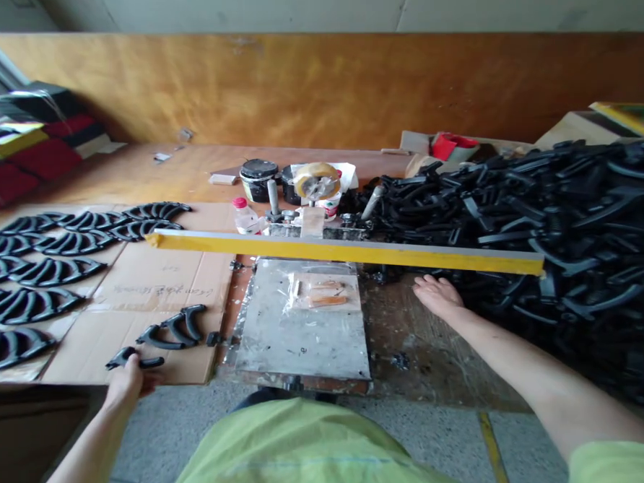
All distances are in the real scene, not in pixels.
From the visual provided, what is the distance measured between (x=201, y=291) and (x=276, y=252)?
1.656 ft

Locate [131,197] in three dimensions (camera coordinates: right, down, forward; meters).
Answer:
(-0.752, -0.231, 0.798)

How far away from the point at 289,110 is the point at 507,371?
4.129ft

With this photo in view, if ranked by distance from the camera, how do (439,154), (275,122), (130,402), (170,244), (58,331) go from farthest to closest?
(275,122)
(439,154)
(58,331)
(130,402)
(170,244)

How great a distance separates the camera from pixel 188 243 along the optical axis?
14.2 centimetres

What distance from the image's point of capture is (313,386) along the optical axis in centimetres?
43.8

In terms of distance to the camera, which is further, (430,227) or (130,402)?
(430,227)

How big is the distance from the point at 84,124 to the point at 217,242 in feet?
4.79

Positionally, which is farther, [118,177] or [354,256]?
[118,177]

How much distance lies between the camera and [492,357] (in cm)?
35.2

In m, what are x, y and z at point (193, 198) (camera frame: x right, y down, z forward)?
(-0.506, -0.225, 0.826)

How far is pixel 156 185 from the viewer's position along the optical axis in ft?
2.83

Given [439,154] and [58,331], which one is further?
[439,154]

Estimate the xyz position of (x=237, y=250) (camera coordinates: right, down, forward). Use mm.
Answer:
(-58, 8, 145)

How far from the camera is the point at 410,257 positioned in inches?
6.01

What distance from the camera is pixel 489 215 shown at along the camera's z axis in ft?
1.86

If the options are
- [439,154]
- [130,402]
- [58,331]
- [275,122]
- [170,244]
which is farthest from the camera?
[275,122]

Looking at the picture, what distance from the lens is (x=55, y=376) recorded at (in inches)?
14.72

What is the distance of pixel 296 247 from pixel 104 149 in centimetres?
154.1

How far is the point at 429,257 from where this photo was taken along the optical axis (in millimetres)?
154

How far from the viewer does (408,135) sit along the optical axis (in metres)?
0.89

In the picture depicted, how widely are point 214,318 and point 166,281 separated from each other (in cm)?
19.8

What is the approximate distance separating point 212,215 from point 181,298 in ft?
1.23
